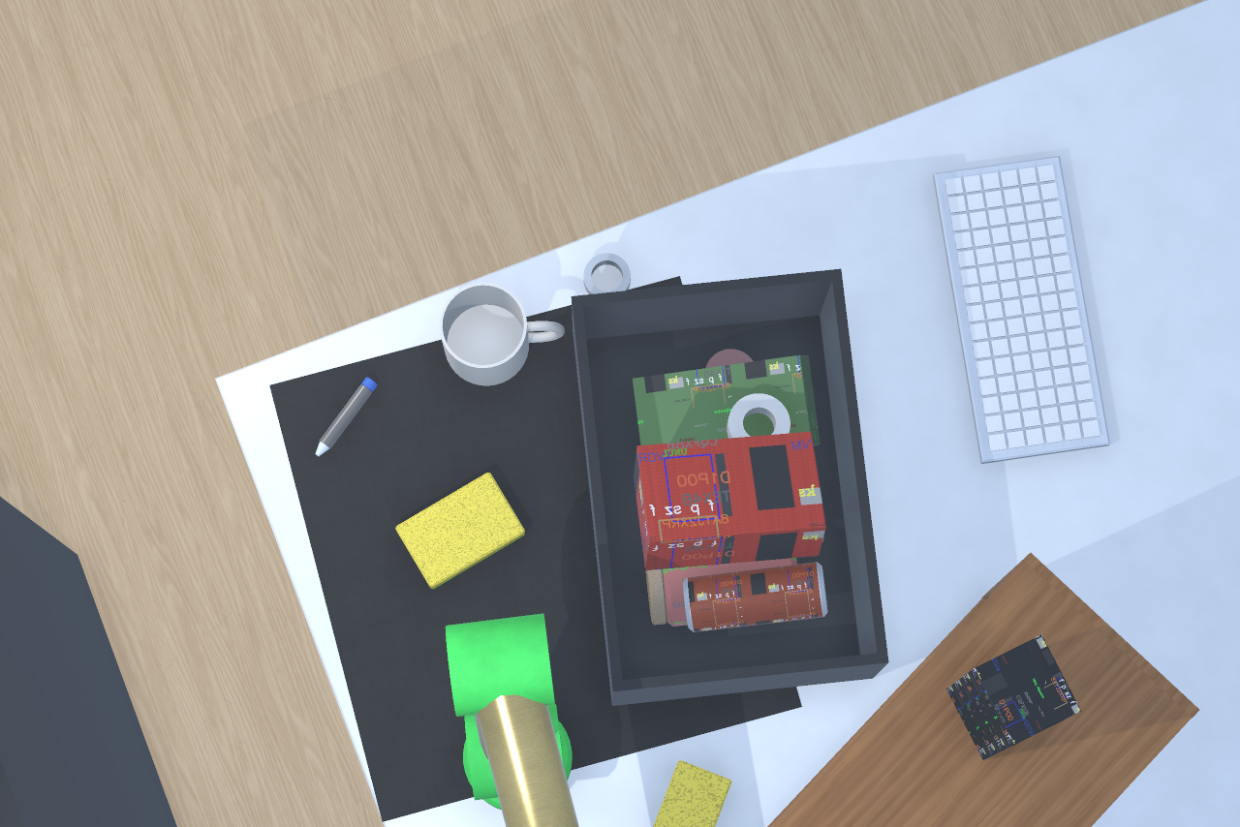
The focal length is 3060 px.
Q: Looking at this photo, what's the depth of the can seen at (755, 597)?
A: 291 cm.
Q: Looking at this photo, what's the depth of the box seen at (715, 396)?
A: 301 cm.
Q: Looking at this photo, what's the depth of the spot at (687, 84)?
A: 387 cm.
